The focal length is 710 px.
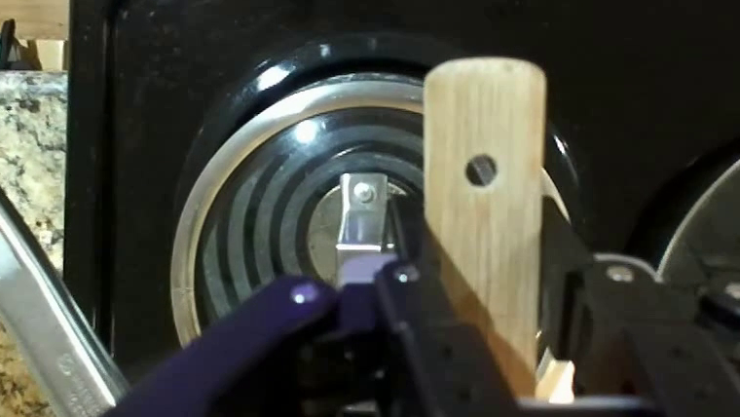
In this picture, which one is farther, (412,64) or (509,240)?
(412,64)

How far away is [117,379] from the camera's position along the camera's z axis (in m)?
0.22

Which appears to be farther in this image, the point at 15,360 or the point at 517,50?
the point at 15,360

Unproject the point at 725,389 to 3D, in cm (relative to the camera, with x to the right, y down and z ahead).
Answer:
(4.6, 2.3, 9.6)

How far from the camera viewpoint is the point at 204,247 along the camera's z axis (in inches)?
12.49

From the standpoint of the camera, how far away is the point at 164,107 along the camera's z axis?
33.2cm

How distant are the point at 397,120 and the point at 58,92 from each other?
20.6 cm

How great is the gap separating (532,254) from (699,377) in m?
0.06

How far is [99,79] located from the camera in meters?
0.33

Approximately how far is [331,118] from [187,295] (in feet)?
0.33

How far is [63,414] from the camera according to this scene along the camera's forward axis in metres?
0.22

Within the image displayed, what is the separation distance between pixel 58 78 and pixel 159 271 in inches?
5.63

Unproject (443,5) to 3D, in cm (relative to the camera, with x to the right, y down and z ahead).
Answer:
(3.3, -9.2, 32.2)

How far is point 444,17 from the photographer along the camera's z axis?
1.057ft

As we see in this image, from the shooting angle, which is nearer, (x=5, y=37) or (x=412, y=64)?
(x=412, y=64)

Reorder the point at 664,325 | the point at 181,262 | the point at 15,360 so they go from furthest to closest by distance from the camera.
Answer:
the point at 15,360 > the point at 181,262 > the point at 664,325

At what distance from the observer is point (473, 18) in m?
0.32

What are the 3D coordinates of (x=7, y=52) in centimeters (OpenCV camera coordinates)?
(-40.1, -17.3, 77.1)

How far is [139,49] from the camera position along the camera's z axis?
33.3cm

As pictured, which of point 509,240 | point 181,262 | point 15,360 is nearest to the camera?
point 509,240

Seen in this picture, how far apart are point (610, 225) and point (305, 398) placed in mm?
233

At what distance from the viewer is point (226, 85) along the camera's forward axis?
0.33 m
